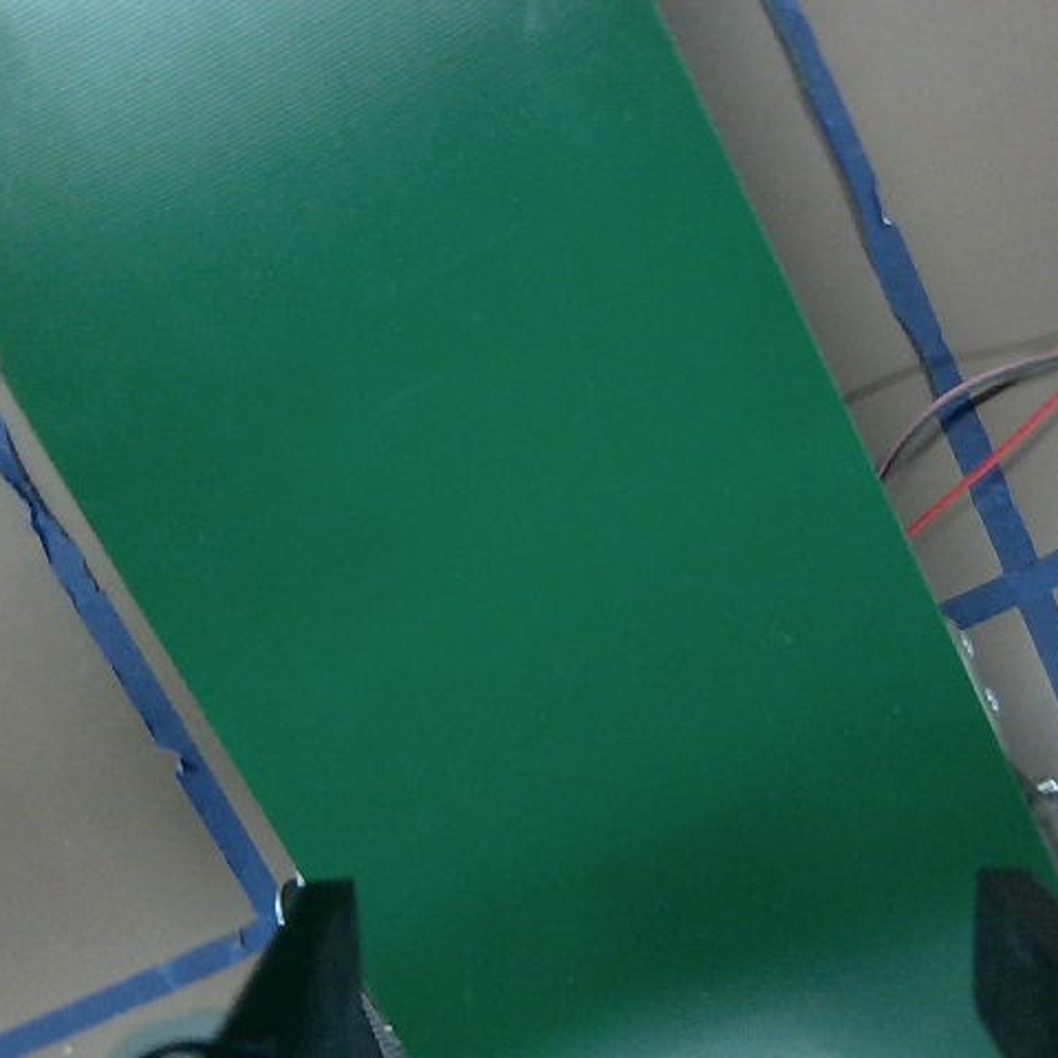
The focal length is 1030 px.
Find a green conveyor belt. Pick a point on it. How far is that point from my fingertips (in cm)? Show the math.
Where the fingertips would meet: pixel (659, 898), depth ≈ 16.0 cm
Green conveyor belt: pixel (386, 309), depth ≈ 20.4 cm
Ahead = object depth - fingertip depth = 20.4 - 16.0 = 4.4 cm
Right of the fingertips ≈ -5.1 cm
Down from the fingertips ≈ -10.1 cm
Distance = √(ahead² + right² + down²) = √(4.4² + (-5.1)² + (-10.1)²) = 12.1 cm
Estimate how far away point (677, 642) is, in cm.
21.6
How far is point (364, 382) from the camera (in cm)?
20.6
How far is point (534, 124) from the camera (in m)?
0.198
